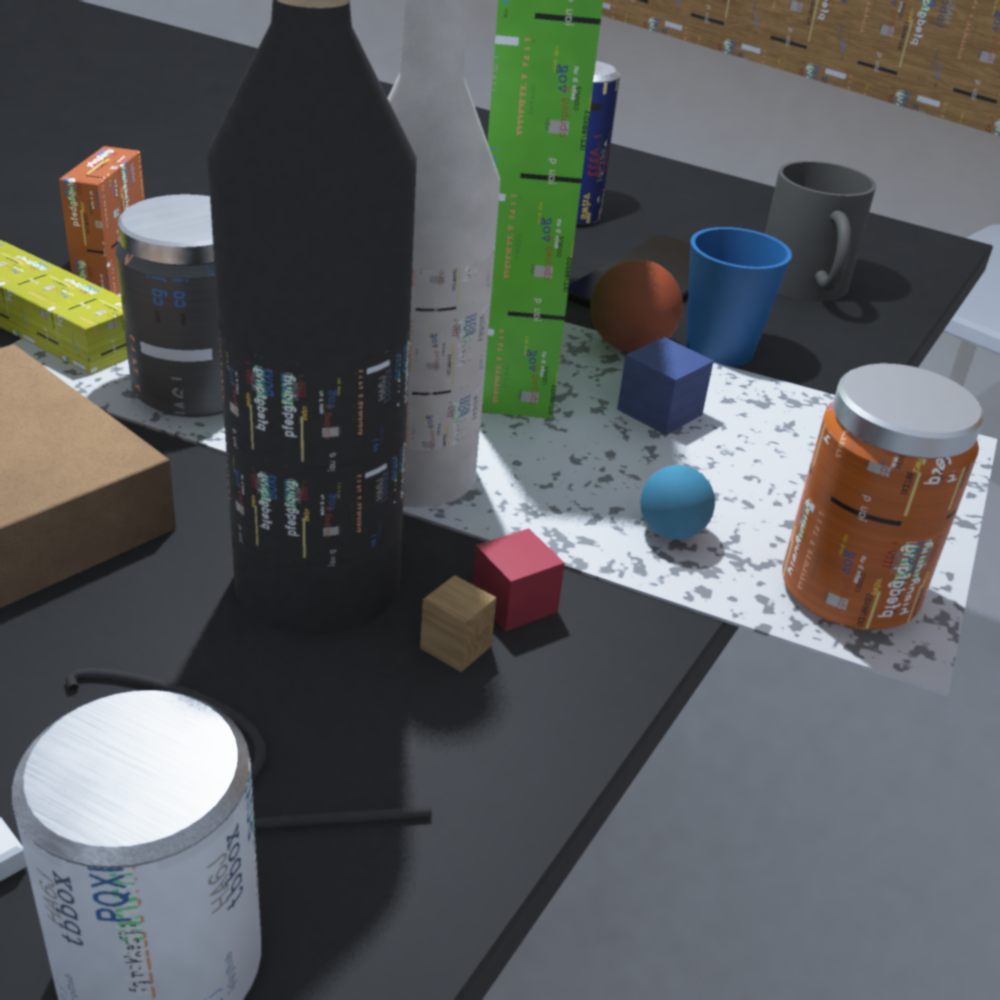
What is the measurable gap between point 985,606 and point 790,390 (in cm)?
119.0

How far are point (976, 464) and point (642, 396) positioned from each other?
0.23m

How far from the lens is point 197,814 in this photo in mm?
369

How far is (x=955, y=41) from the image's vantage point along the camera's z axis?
3.92 meters

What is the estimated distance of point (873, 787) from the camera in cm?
154.1

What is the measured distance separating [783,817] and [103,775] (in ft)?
4.09

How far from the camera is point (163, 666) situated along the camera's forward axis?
0.57 m

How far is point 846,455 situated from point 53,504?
0.40 meters

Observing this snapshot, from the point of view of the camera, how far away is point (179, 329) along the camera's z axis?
713mm

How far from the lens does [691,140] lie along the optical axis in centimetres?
364.5

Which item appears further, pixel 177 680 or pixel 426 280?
pixel 426 280

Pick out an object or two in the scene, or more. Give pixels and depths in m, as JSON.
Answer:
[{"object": "jar", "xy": [881, 495], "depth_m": 0.582}, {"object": "block", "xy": [519, 577], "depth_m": 0.600}]

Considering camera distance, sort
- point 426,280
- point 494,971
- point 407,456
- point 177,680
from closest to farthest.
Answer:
point 494,971 → point 177,680 → point 426,280 → point 407,456

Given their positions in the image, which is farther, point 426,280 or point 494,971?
point 426,280

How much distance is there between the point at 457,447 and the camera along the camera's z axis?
68.3 cm

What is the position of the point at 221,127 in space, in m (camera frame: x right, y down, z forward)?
(-0.114, -0.153, 0.487)

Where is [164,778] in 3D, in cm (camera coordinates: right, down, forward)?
(-10.7, 8.9, 38.0)

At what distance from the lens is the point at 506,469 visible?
736 mm
